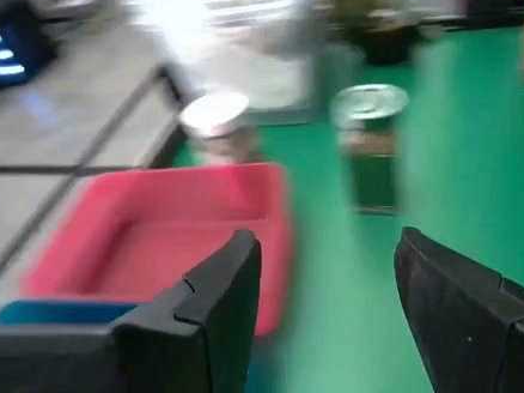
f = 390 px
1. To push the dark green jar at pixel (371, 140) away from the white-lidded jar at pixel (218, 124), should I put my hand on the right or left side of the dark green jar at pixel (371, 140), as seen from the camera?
left
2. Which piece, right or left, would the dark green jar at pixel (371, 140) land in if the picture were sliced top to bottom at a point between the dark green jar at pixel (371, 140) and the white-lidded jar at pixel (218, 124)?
right
